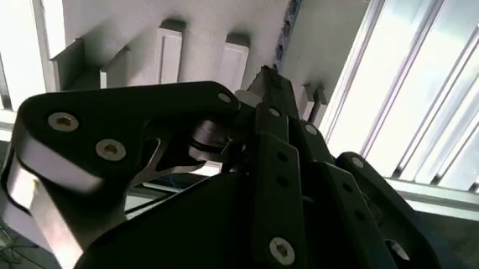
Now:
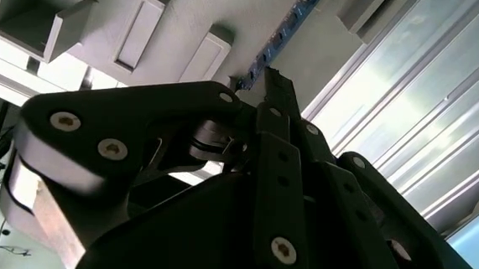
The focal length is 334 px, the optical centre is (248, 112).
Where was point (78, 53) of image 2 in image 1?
hidden
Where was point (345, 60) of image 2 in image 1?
[359, 24]
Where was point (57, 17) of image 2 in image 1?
[101, 72]
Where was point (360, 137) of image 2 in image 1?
[403, 92]
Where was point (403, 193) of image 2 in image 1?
[471, 135]
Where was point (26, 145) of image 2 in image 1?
on the gripper
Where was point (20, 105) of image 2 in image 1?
hidden
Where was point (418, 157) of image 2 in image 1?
[472, 93]
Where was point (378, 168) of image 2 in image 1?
[434, 117]
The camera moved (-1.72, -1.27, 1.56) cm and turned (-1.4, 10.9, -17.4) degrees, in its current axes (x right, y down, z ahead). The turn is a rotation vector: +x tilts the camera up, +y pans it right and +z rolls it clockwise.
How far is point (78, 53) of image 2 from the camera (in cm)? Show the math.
In image 1: hidden, so can't triangulate
Estimated depth: about 23.2 cm
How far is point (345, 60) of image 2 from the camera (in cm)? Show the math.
In image 1: (359, 24)
Lens distortion: small
Corrected for the turn = (359, 24) rotated by (1.4, -10.9, 17.4) degrees = (314, 46)
Parallax in x = 314 - 345 = -31 px
Pixels from centre = 314 - 248 = 66 px
Depth = (focal length * move right - pixels from centre * move ahead) / parallax = (334 * (-1.72) - 66 * 1.56) / (-31) = (-574.48 - 102.96) / (-31) = -677.44 / (-31) = 21.9 cm
